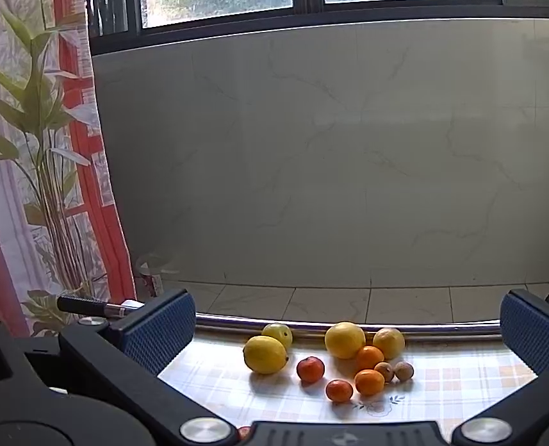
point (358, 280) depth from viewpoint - 6 feet.
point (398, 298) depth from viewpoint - 6 feet.
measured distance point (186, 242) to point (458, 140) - 4 feet.
